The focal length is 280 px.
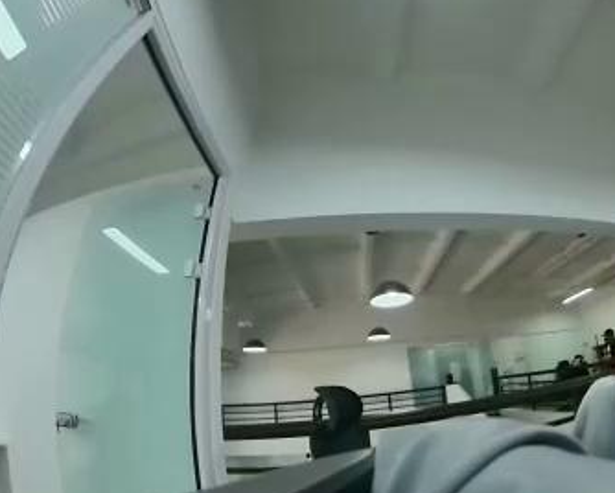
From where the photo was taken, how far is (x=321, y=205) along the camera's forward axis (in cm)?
180.4

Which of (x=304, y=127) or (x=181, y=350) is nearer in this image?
(x=181, y=350)

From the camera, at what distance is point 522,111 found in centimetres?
211.6

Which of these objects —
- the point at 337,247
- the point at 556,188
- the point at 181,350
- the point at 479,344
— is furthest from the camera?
the point at 479,344

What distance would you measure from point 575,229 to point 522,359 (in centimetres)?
614.7

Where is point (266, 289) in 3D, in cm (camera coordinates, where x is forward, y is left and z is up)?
(635.0, 93.1, -93.1)

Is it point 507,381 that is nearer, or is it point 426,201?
point 426,201

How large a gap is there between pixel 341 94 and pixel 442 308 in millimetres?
6158

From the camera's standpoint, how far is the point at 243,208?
74.01 inches

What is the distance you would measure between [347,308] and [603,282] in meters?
6.661

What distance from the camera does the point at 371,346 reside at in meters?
6.776

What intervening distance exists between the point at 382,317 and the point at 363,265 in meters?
2.169

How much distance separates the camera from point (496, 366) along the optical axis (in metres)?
5.542

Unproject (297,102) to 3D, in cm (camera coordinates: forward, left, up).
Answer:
(238.7, 13.3, 121.3)

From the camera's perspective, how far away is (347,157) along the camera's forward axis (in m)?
2.006

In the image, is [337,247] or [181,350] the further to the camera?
[337,247]

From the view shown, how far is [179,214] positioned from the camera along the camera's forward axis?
165.2 cm

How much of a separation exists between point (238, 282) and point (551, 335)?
334.67 inches

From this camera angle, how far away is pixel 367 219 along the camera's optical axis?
69.70 inches

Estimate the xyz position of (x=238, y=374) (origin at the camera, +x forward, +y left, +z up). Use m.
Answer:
(6.924, 1.923, -3.167)

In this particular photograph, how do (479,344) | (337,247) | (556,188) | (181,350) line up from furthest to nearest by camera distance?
(479,344), (337,247), (556,188), (181,350)

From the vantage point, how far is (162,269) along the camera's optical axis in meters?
1.496

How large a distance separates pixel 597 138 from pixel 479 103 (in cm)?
145.0
